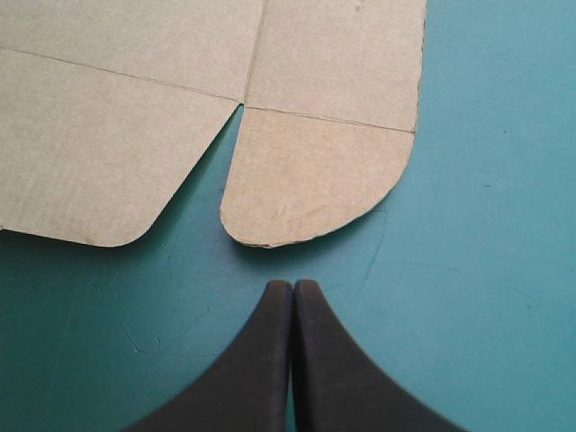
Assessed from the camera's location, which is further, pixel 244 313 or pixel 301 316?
pixel 244 313

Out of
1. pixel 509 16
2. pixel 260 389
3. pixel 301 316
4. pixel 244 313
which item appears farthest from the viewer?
pixel 509 16

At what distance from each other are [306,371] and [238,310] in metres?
0.12

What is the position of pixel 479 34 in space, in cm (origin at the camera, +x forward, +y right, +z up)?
(26.2, 11.2, 9.4)

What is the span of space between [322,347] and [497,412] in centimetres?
14.2

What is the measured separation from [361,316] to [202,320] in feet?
0.23

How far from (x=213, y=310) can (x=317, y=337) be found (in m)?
0.12

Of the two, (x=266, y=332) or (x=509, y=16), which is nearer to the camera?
(x=266, y=332)

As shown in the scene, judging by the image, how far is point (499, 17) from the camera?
26.8 centimetres

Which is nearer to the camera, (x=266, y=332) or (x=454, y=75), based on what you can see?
(x=266, y=332)

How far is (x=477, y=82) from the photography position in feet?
0.81

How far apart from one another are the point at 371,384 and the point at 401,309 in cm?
13.1

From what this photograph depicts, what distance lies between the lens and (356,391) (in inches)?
2.78

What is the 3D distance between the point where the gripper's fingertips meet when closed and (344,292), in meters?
0.08

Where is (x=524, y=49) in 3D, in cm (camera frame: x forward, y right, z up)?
(26.0, 13.7, 8.5)

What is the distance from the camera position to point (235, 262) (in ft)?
0.67

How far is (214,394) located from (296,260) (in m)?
0.14

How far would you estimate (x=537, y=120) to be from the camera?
9.44 inches

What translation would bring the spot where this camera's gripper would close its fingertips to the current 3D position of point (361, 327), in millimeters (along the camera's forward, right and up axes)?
(72, 31, -25)

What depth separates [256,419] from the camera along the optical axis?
0.200ft

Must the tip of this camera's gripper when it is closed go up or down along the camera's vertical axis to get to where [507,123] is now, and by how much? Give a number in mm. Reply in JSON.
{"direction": "up", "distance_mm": 70}

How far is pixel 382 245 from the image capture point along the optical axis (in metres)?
0.21

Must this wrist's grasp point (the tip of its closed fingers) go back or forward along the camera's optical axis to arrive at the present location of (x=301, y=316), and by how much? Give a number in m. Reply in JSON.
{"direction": "back", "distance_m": 0.025}

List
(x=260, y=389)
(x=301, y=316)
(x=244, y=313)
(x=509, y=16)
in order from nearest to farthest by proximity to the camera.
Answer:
1. (x=260, y=389)
2. (x=301, y=316)
3. (x=244, y=313)
4. (x=509, y=16)

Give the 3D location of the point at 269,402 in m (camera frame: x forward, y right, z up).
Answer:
(0.066, -0.003, -0.031)

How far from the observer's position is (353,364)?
79 mm

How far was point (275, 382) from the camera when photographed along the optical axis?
72 mm
